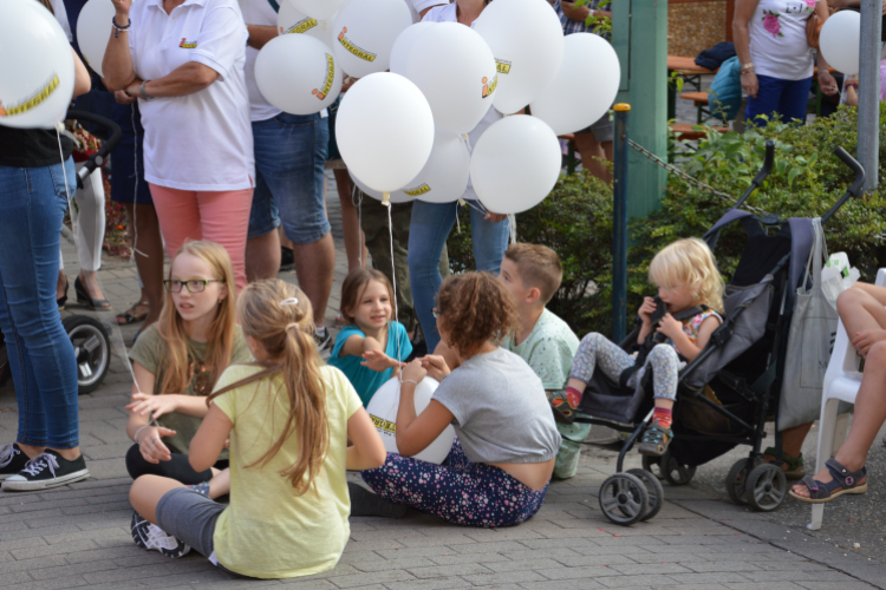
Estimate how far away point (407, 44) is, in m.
8.391
